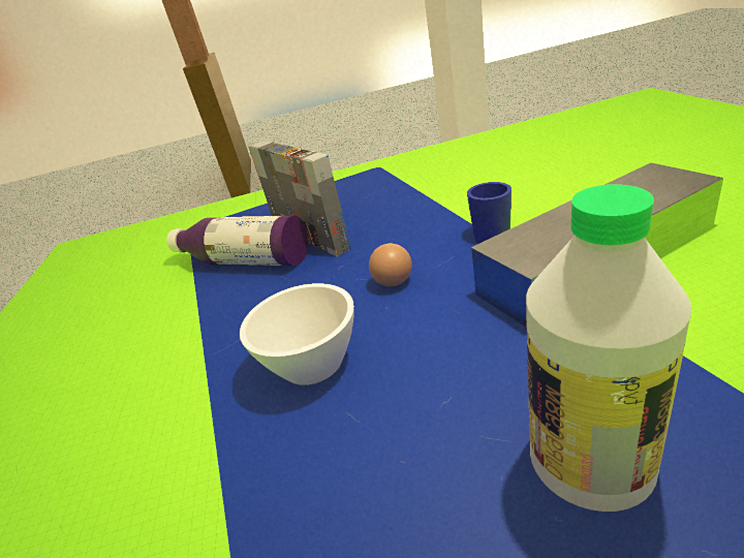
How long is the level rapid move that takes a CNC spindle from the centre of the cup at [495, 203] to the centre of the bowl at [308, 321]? 0.248 metres.
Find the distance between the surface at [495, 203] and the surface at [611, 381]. 0.299 metres.
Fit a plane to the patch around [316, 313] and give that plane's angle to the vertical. 23 degrees.
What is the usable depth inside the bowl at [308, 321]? 0.047 metres.
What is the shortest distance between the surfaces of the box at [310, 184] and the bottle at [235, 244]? 0.006 metres.
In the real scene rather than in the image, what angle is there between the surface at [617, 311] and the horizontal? 57 degrees.
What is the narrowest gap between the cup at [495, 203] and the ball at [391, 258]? 0.085 metres.
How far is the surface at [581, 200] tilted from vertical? 90 degrees.
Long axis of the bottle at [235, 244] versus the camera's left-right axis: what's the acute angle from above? 20 degrees.
